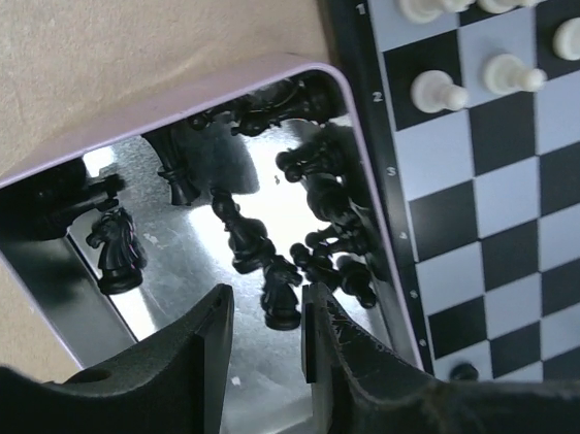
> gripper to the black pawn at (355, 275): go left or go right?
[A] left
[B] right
[B]
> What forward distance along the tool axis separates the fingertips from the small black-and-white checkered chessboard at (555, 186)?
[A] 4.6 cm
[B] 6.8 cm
[B]
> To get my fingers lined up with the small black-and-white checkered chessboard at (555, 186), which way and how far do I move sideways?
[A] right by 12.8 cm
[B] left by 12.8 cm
[A]
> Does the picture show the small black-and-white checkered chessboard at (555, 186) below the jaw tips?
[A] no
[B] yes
[A]
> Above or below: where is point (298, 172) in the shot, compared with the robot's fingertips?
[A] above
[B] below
[A]
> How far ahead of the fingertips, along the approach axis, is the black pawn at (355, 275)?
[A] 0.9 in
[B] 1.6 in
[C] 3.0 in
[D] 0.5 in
[B]
